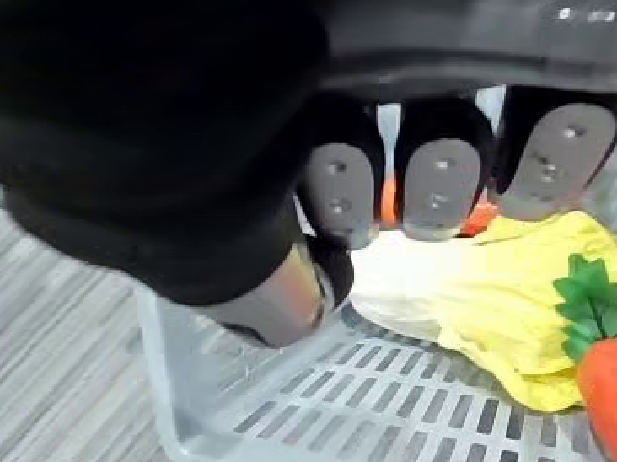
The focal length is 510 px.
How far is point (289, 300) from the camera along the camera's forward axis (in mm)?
96

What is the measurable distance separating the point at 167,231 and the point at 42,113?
2.0cm

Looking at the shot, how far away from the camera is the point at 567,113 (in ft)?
0.257

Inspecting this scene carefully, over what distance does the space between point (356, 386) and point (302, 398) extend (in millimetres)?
33

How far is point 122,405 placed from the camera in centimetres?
78.4

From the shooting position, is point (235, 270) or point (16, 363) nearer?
point (235, 270)

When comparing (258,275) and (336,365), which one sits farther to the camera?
(336,365)

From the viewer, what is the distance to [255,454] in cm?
25.6

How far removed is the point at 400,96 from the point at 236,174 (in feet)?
0.098

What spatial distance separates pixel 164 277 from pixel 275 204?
21 mm

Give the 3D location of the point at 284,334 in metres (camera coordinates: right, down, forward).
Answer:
(-0.005, 0.022, 0.108)

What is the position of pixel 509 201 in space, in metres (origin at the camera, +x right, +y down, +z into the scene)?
(0.040, -0.006, 0.100)

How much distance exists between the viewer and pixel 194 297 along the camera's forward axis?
0.086 metres

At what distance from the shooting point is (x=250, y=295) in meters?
0.088

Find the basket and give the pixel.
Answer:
(370,430)

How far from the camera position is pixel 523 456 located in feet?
0.732

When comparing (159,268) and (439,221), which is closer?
(159,268)

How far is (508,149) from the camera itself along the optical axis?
3.66 inches
